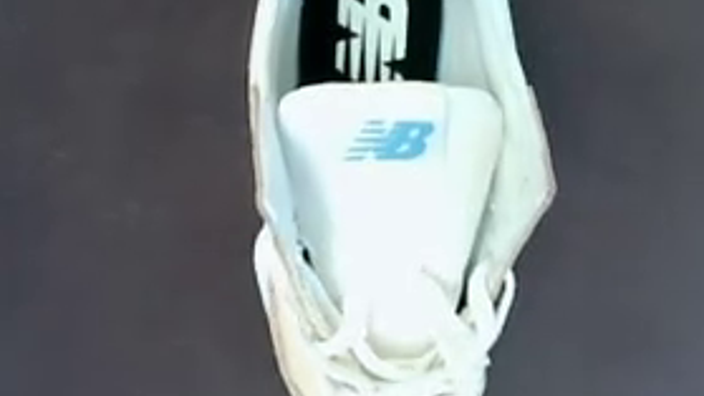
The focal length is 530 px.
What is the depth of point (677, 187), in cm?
28.5
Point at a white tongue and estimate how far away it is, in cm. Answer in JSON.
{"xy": [387, 167], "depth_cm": 16.5}
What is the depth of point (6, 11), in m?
0.208
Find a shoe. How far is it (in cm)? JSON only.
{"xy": [387, 233], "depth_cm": 17.6}
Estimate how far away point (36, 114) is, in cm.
22.8
